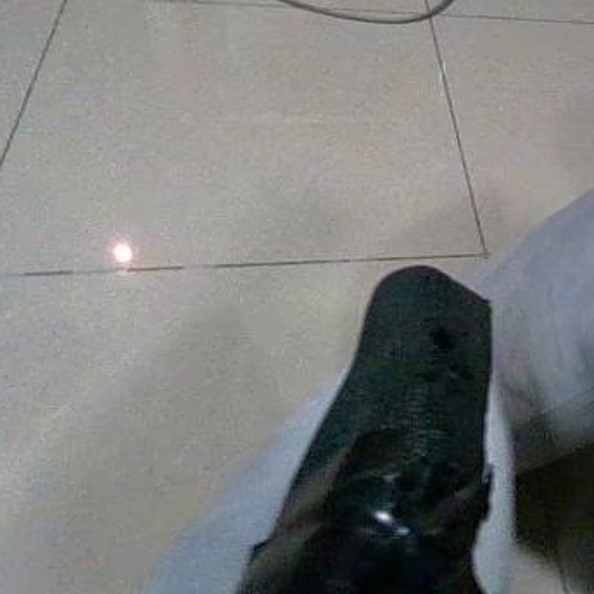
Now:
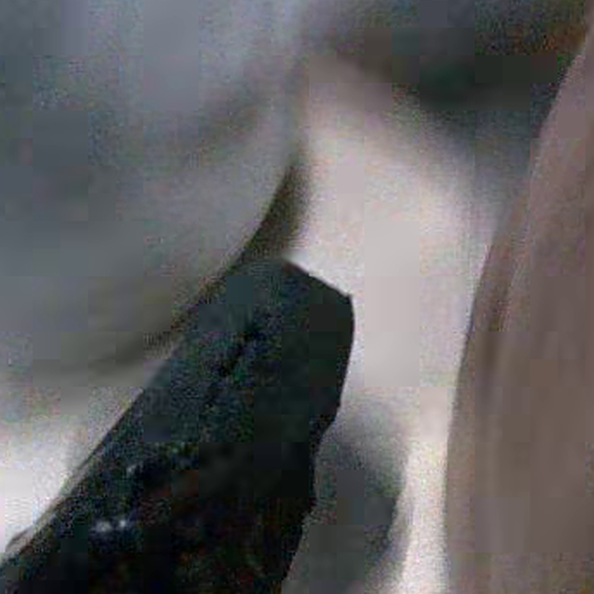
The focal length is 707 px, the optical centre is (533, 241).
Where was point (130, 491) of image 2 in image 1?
on the gripper
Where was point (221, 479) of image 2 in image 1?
on the gripper
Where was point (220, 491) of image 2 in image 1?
on the gripper
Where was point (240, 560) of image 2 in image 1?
on the gripper
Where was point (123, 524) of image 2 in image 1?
on the gripper
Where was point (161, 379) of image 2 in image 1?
on the gripper
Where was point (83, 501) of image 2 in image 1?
on the gripper
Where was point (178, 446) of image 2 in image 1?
on the gripper
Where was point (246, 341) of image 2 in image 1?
on the gripper
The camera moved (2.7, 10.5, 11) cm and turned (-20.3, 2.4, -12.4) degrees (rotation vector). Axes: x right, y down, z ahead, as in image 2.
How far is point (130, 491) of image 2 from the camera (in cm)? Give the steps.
Match in image 1: it moves with the camera, so can't triangulate
Estimated depth ≈ 5.8 cm
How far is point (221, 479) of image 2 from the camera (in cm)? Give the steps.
Match in image 1: it moves with the camera, so can't triangulate
Estimated depth ≈ 6.4 cm
